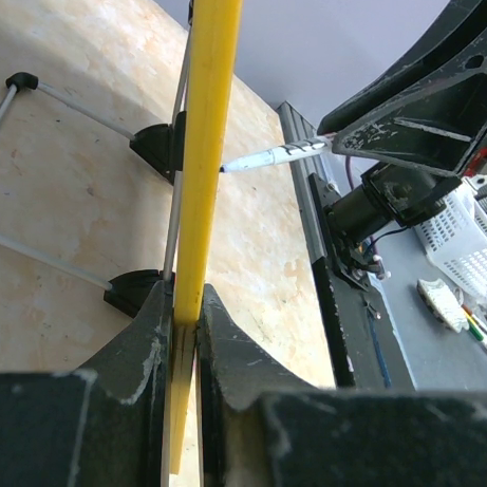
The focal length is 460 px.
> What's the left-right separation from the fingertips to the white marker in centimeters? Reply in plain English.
It comes to 7.4 centimeters to the right.
